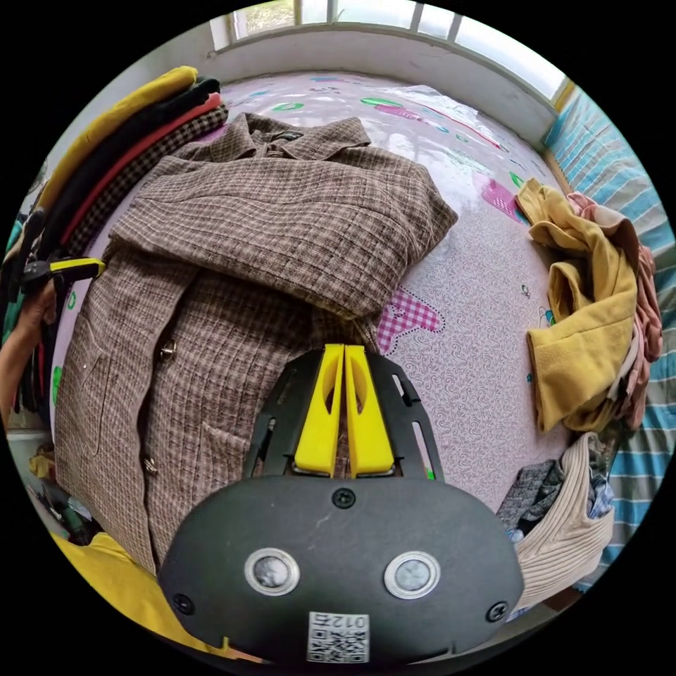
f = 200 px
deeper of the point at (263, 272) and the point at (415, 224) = The point at (415, 224).
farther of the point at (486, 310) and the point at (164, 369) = The point at (486, 310).
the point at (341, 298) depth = 14.2 cm.
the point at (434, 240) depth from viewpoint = 20.6 cm.
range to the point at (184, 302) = 17.9 cm.
